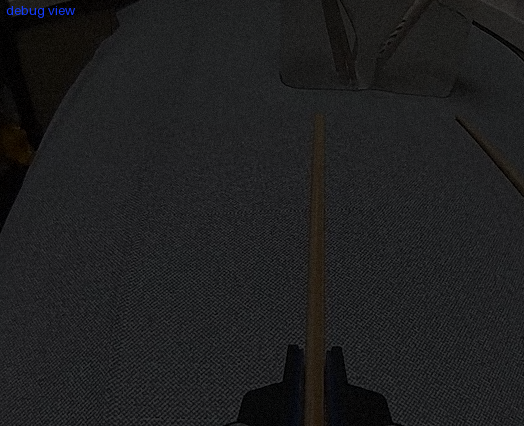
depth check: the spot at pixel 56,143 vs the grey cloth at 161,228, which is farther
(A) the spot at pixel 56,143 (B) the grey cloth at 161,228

A

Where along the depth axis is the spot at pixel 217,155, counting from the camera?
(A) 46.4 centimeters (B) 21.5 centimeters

B

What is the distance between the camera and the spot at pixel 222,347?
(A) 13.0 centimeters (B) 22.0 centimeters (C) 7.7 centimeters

A

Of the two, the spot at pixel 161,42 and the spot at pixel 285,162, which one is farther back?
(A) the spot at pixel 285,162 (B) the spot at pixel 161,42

B

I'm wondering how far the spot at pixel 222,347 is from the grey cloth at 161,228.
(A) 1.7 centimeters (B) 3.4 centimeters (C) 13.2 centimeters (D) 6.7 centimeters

D

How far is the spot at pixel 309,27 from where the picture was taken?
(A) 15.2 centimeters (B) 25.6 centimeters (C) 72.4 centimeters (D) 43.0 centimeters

B

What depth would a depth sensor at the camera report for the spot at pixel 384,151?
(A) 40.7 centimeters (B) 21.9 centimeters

B

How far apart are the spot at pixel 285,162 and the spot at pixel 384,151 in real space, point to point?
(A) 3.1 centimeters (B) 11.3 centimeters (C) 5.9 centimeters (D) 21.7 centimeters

C

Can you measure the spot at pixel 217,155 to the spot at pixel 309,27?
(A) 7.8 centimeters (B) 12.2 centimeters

B

